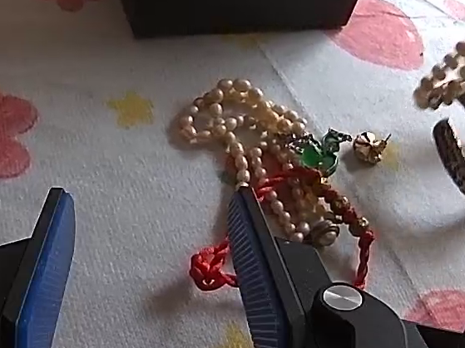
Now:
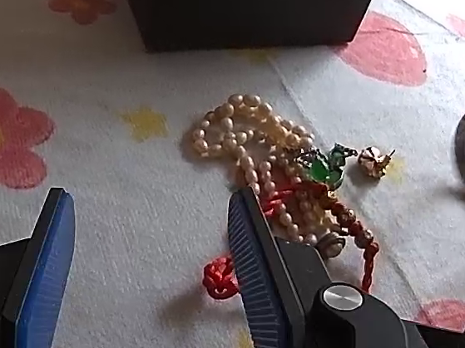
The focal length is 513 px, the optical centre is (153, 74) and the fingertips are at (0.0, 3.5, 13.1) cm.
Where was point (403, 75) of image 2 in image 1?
[399, 58]
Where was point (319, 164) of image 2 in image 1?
[311, 150]
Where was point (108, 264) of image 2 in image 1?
[91, 254]
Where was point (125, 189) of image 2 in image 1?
[109, 178]
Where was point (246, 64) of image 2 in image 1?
[236, 49]
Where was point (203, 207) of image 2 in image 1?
[191, 195]
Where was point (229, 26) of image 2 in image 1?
[218, 10]
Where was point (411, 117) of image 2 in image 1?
[407, 101]
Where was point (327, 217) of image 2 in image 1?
[320, 204]
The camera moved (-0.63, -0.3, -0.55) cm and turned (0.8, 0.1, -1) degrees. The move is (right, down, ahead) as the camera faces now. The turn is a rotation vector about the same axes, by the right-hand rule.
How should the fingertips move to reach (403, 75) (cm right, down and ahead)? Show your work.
Match in image 1: (399, 58)
Lens distortion: too large to triangulate
Estimated depth ≈ 27.3 cm
Right of the camera ≈ 14.6 cm
Down from the camera ≈ 0.1 cm
Offset = (right, down, depth) - fingertips = (14.6, 0.1, 27.3) - (0.0, 3.5, 13.1) = (14.6, -3.4, 14.2) cm
Would the fingertips close on that exact spot? no
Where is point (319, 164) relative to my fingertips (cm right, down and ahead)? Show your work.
Match in image 1: (311, 150)
Lens distortion: too large to triangulate
Estimated depth ≈ 20.3 cm
Right of the camera ≈ 6.9 cm
Down from the camera ≈ 3.8 cm
Offset = (right, down, depth) - fingertips = (6.9, 3.8, 20.3) - (0.0, 3.5, 13.1) = (6.9, 0.3, 7.2) cm
Would the fingertips close on that exact spot? no
